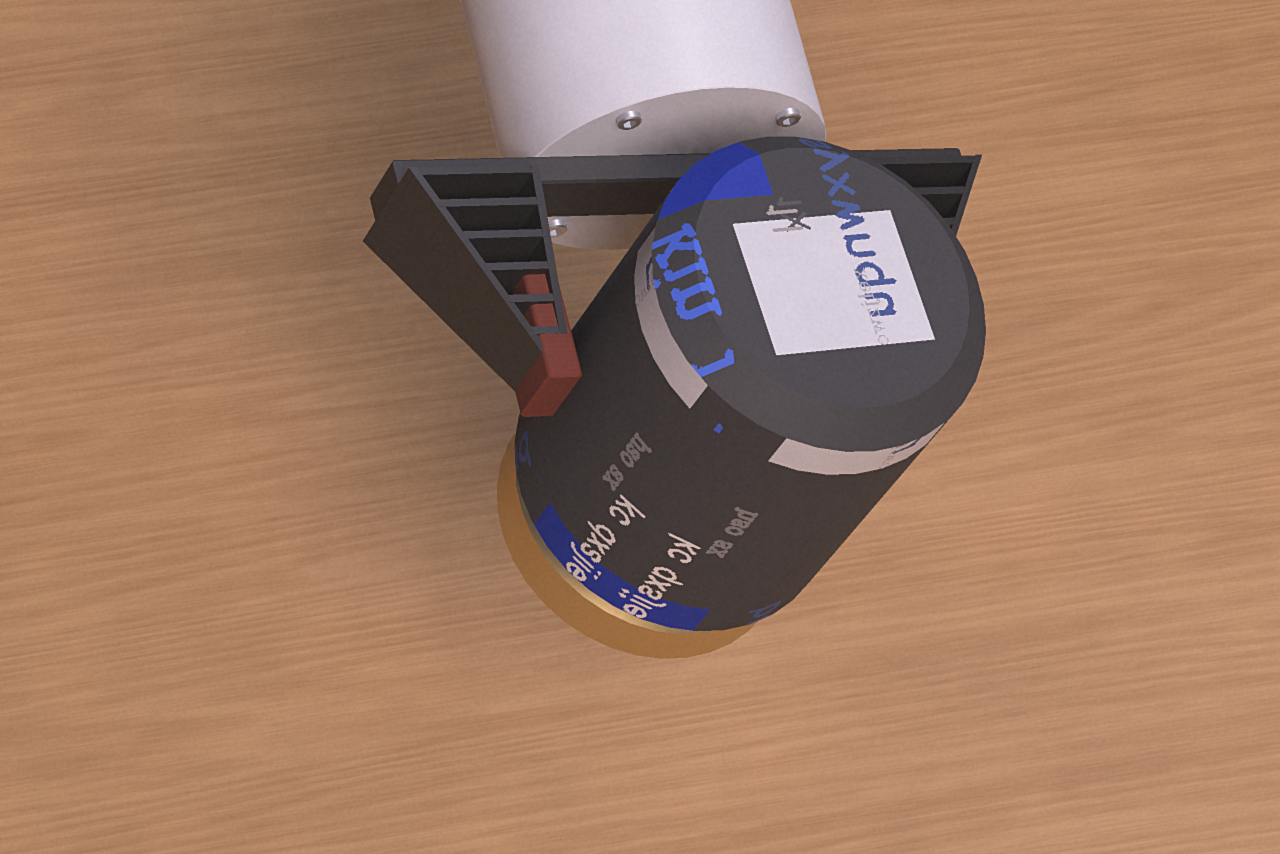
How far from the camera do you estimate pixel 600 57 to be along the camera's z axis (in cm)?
102.0

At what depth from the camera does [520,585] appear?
3.979 ft

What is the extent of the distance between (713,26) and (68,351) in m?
0.28

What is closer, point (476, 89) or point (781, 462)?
point (781, 462)

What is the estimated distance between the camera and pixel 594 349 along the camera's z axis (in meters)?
1.00

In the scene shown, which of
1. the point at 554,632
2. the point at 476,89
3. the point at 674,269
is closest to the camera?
the point at 674,269

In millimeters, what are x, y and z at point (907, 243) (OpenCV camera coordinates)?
(50, -34, 990)

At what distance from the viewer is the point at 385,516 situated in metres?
1.22

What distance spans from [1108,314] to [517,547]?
0.25 m

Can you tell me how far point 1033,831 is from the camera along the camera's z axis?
46.30 inches

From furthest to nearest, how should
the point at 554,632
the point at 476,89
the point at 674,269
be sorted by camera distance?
the point at 476,89 > the point at 554,632 > the point at 674,269

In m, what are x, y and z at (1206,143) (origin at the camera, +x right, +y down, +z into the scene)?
(0.136, -0.068, 1.277)

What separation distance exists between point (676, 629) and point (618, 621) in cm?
1.2

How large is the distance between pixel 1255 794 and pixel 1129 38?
0.690 ft

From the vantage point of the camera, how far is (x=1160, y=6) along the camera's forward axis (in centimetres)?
129.9

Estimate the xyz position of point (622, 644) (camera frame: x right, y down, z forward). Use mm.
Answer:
(-3, 43, 1042)

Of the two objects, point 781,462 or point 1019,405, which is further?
point 1019,405

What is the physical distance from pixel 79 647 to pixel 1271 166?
30.7cm

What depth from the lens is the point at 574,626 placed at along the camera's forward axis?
41.05 inches

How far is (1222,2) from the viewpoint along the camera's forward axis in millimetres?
1300

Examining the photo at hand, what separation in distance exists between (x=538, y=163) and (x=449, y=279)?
0.100 ft

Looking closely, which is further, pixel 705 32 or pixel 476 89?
pixel 476 89

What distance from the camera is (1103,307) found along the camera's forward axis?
49.27 inches
